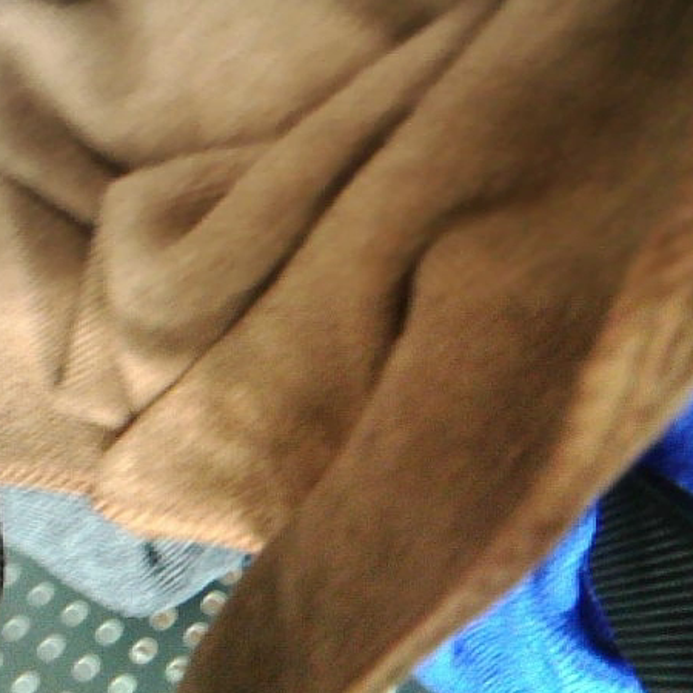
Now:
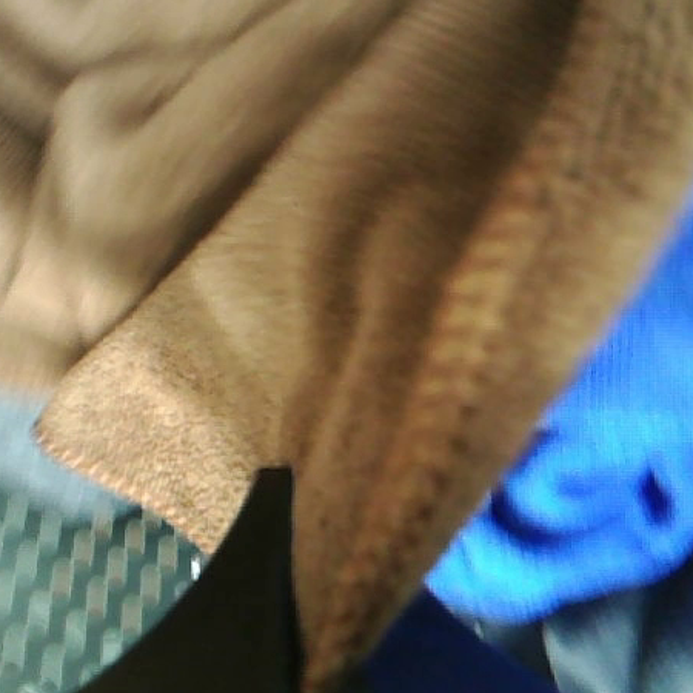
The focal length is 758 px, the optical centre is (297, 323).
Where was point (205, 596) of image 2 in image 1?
on the gripper
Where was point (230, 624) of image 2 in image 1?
on the gripper
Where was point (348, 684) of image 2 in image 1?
on the gripper
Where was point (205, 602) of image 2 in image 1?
on the gripper
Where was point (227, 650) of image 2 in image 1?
on the gripper
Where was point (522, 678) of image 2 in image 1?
on the gripper
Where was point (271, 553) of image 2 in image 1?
on the gripper
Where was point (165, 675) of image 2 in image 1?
on the gripper
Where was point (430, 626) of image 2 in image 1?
on the gripper
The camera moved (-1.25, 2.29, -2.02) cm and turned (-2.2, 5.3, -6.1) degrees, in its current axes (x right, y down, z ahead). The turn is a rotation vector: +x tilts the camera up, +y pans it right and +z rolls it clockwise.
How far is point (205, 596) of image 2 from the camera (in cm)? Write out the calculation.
In image 1: it moves with the camera, so can't triangulate
Depth by eye ≈ 8.1 cm
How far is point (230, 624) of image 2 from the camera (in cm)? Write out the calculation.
In image 1: it moves with the camera, so can't triangulate
Depth by eye ≈ 7.5 cm
